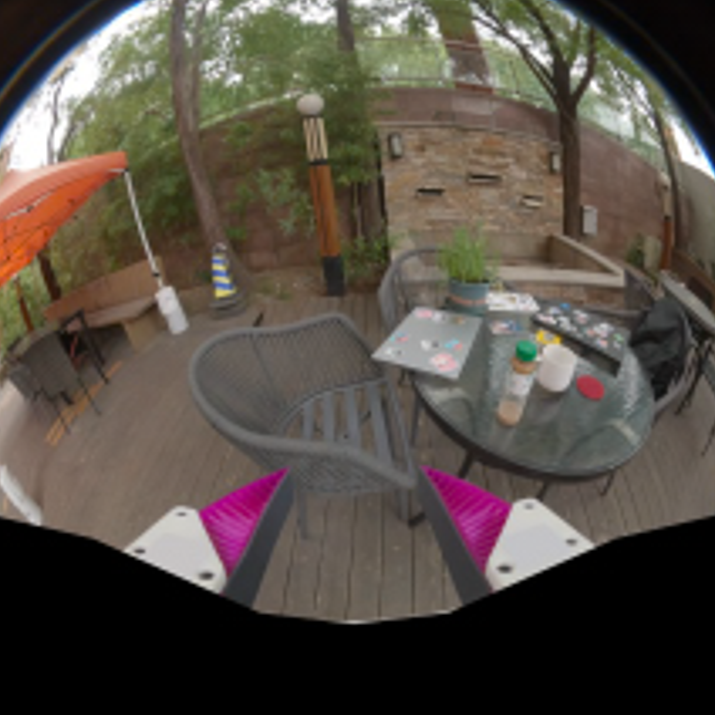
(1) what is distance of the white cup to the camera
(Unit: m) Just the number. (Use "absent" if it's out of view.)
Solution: 0.53
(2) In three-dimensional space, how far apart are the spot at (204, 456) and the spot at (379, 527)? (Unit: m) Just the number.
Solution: 0.97
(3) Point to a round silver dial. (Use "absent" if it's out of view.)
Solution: absent
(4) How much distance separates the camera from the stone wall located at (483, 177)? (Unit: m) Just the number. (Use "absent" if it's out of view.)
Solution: 3.08
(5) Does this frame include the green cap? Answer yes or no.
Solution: Yes
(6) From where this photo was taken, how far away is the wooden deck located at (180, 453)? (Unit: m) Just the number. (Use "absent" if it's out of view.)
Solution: 1.37
